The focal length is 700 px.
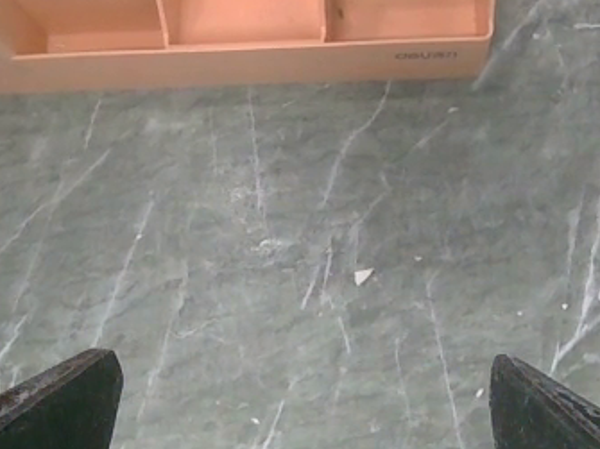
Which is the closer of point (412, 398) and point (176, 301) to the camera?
point (412, 398)

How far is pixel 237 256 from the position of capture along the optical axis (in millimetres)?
379

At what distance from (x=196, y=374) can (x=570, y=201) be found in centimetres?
21.7

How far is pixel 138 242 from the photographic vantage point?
0.388 m

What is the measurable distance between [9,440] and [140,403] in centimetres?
27.5

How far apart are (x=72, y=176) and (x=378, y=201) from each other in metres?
0.172

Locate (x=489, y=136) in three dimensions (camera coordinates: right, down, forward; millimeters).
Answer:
(102, -47, 378)

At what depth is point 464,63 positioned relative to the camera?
37.0cm

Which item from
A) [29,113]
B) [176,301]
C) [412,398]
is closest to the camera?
[412,398]

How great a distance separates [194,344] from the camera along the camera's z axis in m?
0.371

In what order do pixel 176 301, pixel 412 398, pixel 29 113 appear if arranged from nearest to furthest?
pixel 412 398 → pixel 176 301 → pixel 29 113

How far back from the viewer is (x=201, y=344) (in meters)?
0.370

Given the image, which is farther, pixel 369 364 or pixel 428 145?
pixel 428 145

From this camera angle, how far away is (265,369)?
0.363m

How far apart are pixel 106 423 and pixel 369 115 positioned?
0.276m

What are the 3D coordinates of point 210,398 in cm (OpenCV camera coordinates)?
(-4.7, 9.1, 36.3)

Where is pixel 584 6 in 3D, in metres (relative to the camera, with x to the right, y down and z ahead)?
(0.157, -0.120, 0.389)

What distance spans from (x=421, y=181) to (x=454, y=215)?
25 millimetres

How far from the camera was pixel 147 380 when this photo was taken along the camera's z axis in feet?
1.211

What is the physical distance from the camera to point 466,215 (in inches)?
14.53

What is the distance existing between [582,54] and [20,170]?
0.319 metres

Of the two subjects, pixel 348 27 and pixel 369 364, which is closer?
pixel 369 364

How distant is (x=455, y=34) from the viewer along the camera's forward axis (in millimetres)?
391
